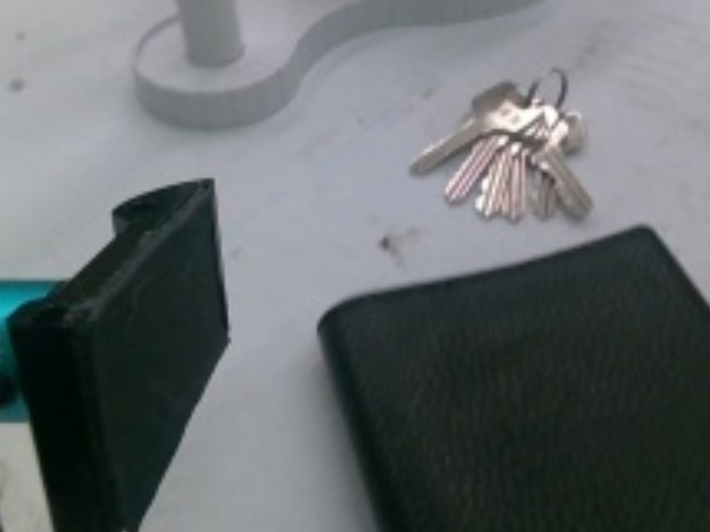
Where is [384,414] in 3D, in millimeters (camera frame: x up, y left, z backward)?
(-32, -7, -157)

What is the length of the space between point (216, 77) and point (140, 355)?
0.184m

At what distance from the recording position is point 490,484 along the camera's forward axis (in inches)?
5.76

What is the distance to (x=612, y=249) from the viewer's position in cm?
18.8

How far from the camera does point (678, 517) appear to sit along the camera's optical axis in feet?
0.461

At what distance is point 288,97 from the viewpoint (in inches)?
10.15

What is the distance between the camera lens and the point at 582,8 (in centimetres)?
30.6

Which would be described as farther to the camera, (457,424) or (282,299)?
(282,299)

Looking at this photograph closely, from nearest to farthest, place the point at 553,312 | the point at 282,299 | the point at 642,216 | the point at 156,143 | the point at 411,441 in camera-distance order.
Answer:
the point at 411,441
the point at 553,312
the point at 282,299
the point at 642,216
the point at 156,143

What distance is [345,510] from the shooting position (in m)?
0.160

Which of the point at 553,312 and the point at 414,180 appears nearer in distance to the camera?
the point at 553,312

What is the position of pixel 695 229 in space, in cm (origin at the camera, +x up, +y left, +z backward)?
(1.1, -10.7, -21.5)

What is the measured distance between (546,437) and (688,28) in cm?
22.6

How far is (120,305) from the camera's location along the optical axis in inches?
3.02

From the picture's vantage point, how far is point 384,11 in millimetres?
287

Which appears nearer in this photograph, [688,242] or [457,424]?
[457,424]

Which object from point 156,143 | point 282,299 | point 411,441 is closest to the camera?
point 411,441

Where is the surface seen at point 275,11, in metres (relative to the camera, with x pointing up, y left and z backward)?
(0.099, 0.031, -0.276)

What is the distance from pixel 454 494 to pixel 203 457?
0.194 ft

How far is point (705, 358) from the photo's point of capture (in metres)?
0.164

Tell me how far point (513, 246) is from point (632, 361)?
0.188ft

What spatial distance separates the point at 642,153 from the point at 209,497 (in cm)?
17.6

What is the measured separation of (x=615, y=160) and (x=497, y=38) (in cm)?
8.4
